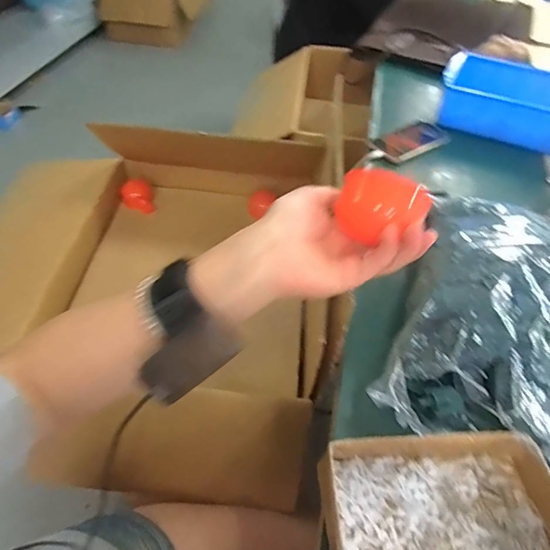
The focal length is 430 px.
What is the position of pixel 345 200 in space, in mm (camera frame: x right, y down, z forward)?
(48, -52, 303)

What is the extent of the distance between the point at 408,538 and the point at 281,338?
0.963ft

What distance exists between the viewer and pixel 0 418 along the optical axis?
0.251 metres

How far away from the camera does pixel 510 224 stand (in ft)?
1.664

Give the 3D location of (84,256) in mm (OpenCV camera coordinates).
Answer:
(-335, -32, 725)

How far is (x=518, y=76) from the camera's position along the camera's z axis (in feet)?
2.756

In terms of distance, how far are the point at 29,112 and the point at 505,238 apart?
2.259 metres

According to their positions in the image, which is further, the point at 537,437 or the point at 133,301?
the point at 537,437

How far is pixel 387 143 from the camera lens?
0.763 metres

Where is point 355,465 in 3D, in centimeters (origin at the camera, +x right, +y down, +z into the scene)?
(7.1, 17.2, 38.6)

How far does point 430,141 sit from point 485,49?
0.317 meters

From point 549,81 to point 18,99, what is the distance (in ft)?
7.214

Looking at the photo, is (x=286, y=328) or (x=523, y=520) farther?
(x=286, y=328)

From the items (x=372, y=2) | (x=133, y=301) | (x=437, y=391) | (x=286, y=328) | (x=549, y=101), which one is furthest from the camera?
(x=372, y=2)

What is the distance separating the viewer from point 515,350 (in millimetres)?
406

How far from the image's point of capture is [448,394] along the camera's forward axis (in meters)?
0.441

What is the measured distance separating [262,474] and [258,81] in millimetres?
1138

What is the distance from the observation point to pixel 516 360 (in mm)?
403

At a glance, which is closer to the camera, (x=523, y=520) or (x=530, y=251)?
(x=523, y=520)

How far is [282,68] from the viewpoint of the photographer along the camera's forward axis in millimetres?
1258

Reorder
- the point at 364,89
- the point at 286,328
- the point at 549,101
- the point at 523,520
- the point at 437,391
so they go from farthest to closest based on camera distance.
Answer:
the point at 364,89, the point at 549,101, the point at 286,328, the point at 437,391, the point at 523,520

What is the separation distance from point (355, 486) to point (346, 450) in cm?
3.1

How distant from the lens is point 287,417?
53.9cm
